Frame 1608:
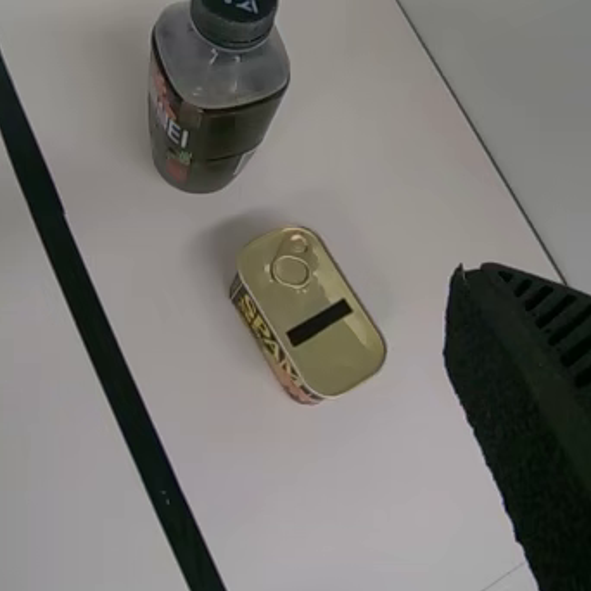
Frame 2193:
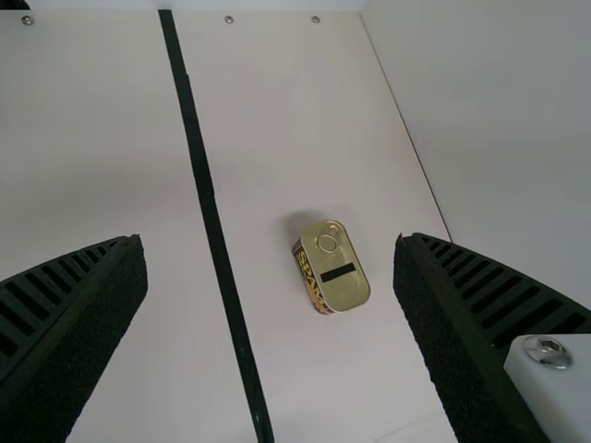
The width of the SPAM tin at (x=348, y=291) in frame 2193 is 65 mm.
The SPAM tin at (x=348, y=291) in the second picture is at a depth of 389 mm.
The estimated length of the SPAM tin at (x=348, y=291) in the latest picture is 101 mm.
